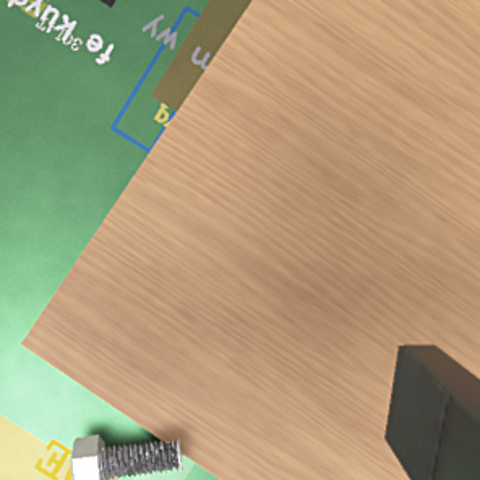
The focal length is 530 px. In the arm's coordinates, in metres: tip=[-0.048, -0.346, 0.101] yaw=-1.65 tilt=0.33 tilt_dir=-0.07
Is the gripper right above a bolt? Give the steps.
Bolt: at (119, 462)
Where the gripper would land: (185, 350)
Offset right in the image ≈ -0.024 m
Offset up in the image ≈ -0.040 m
Image right, in the arm's axes = (cos(yaw), sin(yaw)) = (cos(-1.65), sin(-1.65)) = (-0.079, -0.997)
Image up, in the arm's axes = (-sin(yaw), cos(yaw)) = (0.997, -0.079)
Move = offset right × image right + offset up × image up = -0.024 × (-0.079, -0.997) + (-0.040) × (0.997, -0.079) = (-0.038, 0.027) m
Goal = tip + move = (-0.048, -0.346) + (-0.038, 0.027) = (-0.086, -0.319) m
Distance to move = √((-0.038)² + 0.027²) = 0.047 m
Lined up (within 0.02 m)? 0.047 ≥ 0.02, so no
